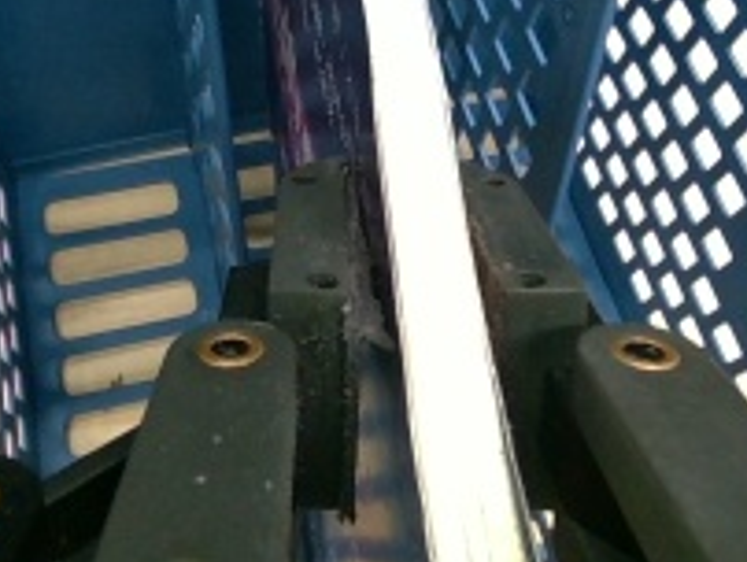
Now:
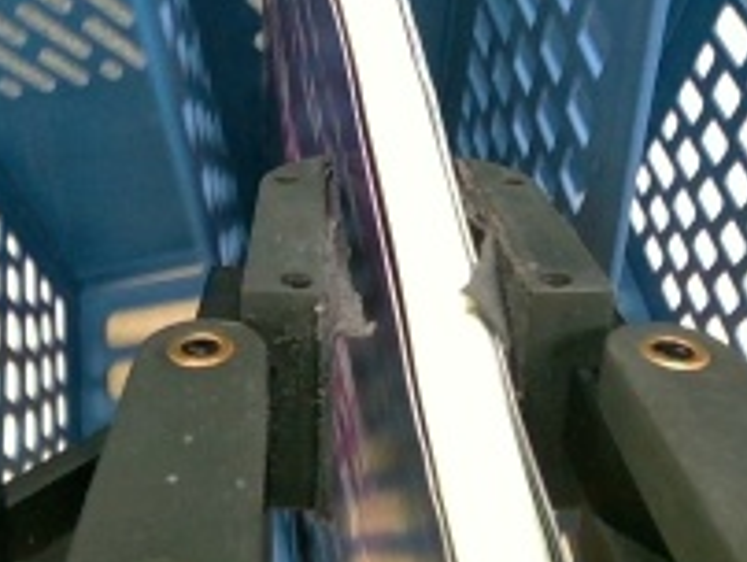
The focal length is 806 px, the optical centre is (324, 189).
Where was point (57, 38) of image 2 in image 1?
out of view
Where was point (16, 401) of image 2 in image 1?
out of view
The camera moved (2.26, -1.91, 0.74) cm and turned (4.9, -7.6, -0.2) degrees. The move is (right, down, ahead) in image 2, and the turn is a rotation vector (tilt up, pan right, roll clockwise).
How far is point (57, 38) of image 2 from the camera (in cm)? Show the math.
Same point in image 1: out of view, so can't triangulate
Depth by eye ≈ 23.9 cm
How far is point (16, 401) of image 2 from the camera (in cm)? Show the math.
Same point in image 1: out of view, so can't triangulate
Depth by eye ≈ 26.4 cm
